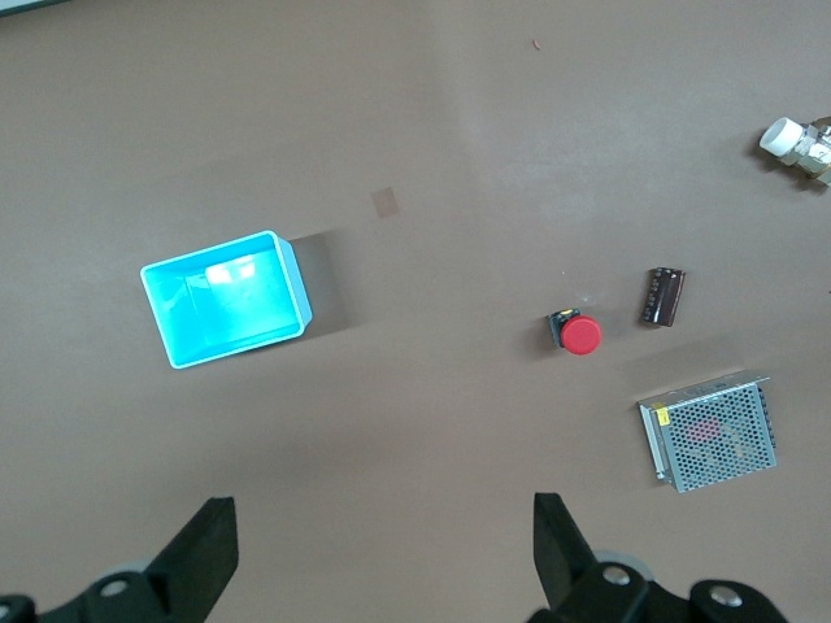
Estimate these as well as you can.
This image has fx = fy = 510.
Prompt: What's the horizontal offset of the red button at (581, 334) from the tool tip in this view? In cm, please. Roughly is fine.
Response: Roughly 17 cm to the right.

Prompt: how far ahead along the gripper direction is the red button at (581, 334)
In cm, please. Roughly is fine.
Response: Still 33 cm.

